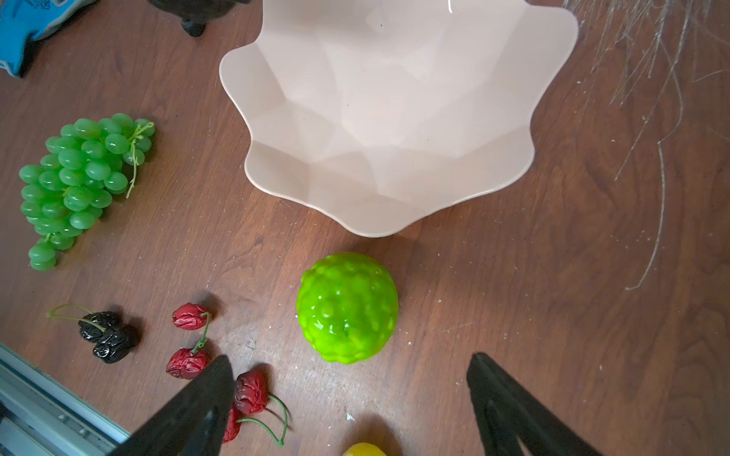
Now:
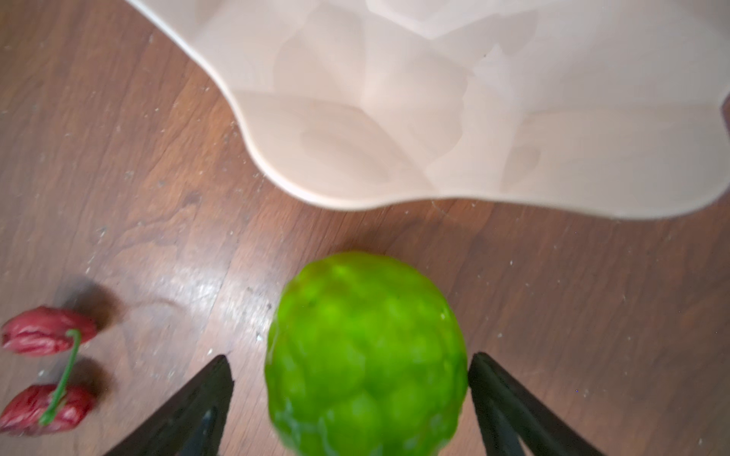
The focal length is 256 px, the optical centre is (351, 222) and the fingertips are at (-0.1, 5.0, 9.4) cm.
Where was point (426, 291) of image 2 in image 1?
[369, 261]
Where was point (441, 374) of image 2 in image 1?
[369, 291]
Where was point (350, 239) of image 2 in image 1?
[342, 250]
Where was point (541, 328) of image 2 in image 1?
[465, 294]
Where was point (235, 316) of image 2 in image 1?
[283, 304]
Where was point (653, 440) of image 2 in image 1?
[563, 369]
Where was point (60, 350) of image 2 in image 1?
[198, 324]
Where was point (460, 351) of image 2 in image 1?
[386, 287]
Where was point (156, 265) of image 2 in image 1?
[241, 279]
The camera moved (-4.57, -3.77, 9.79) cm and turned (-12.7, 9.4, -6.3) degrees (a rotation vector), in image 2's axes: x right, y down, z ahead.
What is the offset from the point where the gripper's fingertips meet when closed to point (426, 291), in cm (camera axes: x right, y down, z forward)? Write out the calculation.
Same point in image 1: (369, 261)
Lens distortion: small
Without the rotation = (369, 261) rotated by (12.7, -9.4, 6.3) degrees = (326, 203)
Disparity in x = 326 − 426 = -100 px
Pixels from centre = 326 − 351 = -25 px
Depth = (focal length × move right − pixels from centre × move ahead) / disparity = (256 × (-4.57) − (-25) × 9.79) / (-100) = (-1169.92 − (-244.75)) / (-100) = -925.17 / (-100) = 9.3 cm
Right of the camera ≈ 2.7 cm
Down from the camera ≈ 2.3 cm
From the fingertips = (right, down, depth) − fingertips = (2.7, 2.3, 9.3) − (-0.1, 5.0, 9.4) = (2.8, -2.7, -0.1) cm
Between the fingers? no
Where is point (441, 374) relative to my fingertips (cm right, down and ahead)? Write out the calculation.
Same point in image 1: (369, 291)
Lens distortion: small
Without the rotation = (369, 291) rotated by (12.7, -9.4, 6.3) degrees = (323, 232)
Disparity in y = 232 − 374 = -142 px
Pixels from centre = 232 − 222 = 10 px
Depth = (focal length × move down − pixels from centre × move ahead) / disparity = (256 × (-3.77) − 10 × 9.79) / (-142) = (-965.12 − 97.9) / (-142) = -1063.02 / (-142) = 7.5 cm
Right of the camera ≈ 2.7 cm
Down from the camera ≈ 4.2 cm
From the fingertips = (right, down, depth) − fingertips = (2.7, 4.2, 7.5) − (-0.1, 5.0, 9.4) = (2.8, -0.8, -1.9) cm
Between the fingers? maybe
